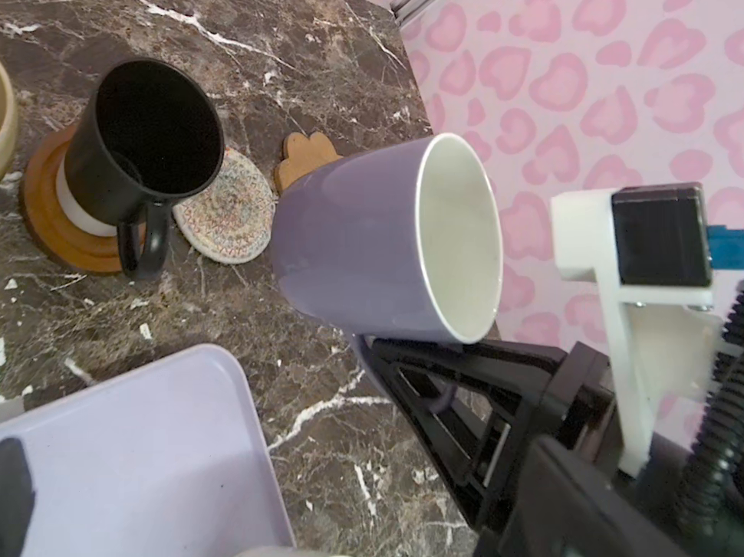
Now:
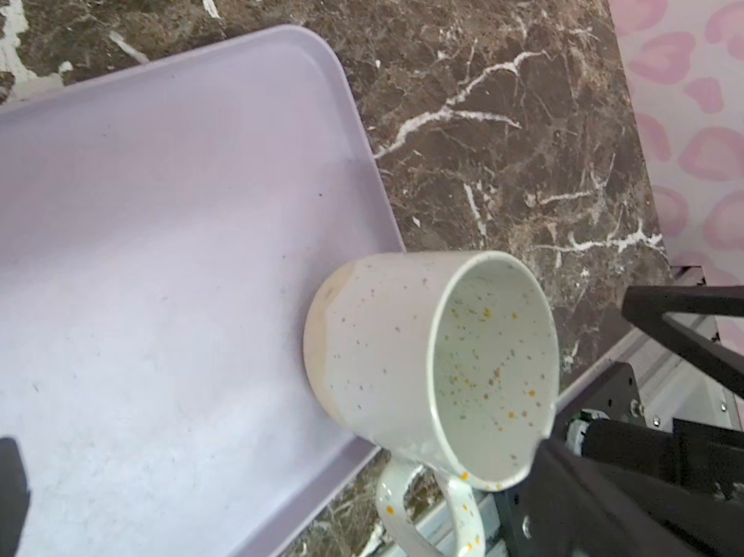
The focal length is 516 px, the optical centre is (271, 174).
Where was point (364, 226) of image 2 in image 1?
[259, 514]
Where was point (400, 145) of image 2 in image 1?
[296, 433]
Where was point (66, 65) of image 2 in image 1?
[28, 389]
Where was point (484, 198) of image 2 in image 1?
[374, 478]
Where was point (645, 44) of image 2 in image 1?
[523, 319]
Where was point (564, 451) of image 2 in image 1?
on the gripper
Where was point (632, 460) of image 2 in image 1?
out of view
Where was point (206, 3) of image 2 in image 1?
[142, 328]
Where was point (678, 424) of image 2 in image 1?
out of view
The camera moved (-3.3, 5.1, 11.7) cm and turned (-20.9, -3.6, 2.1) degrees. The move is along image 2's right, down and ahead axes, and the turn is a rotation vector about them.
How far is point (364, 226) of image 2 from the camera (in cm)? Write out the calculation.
Same point in image 1: (259, 514)
Lens distortion: small, but non-square pixels can throw off triangulation
Depth ~ 31.0 cm
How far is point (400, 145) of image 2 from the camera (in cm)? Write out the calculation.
Same point in image 1: (296, 433)
Lens distortion: small, but non-square pixels can throw off triangulation
Depth ~ 34.1 cm
